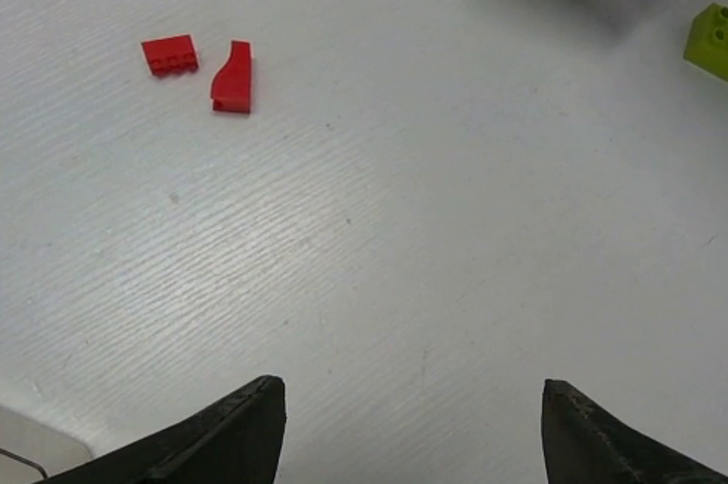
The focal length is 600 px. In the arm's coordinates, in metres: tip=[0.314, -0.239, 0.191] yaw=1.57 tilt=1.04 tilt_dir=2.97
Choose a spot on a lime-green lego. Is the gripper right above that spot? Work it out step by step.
Lime-green lego: pixel (719, 37)
Going straight down, the gripper lands at: (329, 397)
Error right in the image ≈ 0.239 m
Error up in the image ≈ 0.230 m
Image right, in the arm's axes = (cos(yaw), sin(yaw)) = (cos(1.57), sin(1.57)) = (0.001, 1.000)
Image up, in the arm's axes = (-sin(yaw), cos(yaw)) = (-1.000, 0.001)
Move = error right × image right + error up × image up = 0.239 × (0.001, 1.000) + 0.230 × (-1.000, 0.001) = (-0.230, 0.239) m
New position = tip + move = (0.314, -0.239) + (-0.230, 0.239) = (0.084, 0.000) m
Length of the move = √((-0.230)² + 0.239²) = 0.332 m
Lined up (within 0.02 m)? 0.332 ≥ 0.02, so no
